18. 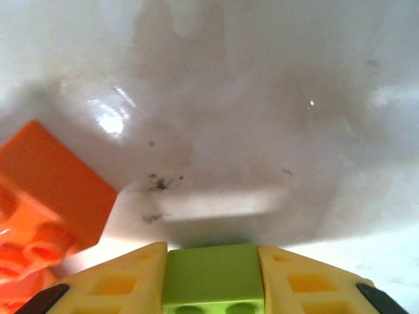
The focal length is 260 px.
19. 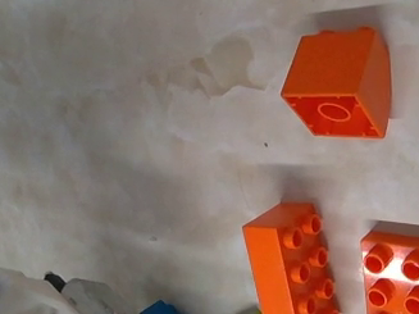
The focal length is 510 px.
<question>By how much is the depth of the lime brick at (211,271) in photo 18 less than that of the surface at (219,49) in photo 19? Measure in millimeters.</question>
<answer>166</answer>
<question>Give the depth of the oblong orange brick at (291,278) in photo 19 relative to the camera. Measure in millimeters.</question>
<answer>218</answer>
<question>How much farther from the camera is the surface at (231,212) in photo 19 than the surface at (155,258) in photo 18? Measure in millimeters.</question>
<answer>192</answer>
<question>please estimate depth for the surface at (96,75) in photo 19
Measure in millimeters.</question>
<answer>314</answer>
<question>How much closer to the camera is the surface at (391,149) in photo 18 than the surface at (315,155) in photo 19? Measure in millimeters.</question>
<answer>156</answer>
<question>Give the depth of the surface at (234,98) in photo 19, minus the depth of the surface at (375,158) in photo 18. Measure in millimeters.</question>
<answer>176</answer>
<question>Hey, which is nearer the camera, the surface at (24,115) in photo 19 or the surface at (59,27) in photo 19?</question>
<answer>surface at (59,27) in photo 19</answer>
